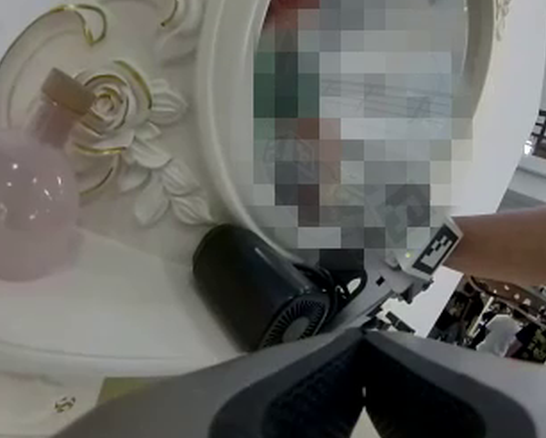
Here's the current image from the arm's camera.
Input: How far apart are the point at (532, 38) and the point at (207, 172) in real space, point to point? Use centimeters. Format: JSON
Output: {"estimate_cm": 111.9}
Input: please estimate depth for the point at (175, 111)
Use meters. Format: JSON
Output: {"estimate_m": 0.217}
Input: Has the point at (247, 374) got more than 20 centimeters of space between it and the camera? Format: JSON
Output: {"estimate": false}
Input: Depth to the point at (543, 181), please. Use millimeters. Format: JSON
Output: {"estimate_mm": 1981}
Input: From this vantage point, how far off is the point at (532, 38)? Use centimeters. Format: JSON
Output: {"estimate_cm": 52.3}
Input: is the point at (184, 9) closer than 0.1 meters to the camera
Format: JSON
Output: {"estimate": false}
